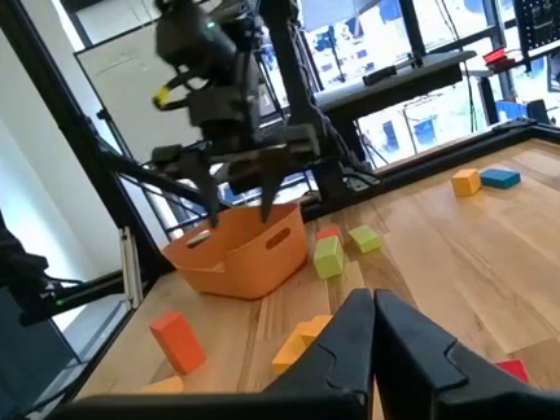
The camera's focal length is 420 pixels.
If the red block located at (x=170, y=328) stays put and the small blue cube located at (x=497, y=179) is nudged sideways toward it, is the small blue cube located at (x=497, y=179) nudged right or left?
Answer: left
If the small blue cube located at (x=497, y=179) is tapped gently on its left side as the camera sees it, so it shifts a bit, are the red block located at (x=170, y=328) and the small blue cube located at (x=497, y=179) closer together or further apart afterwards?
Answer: further apart
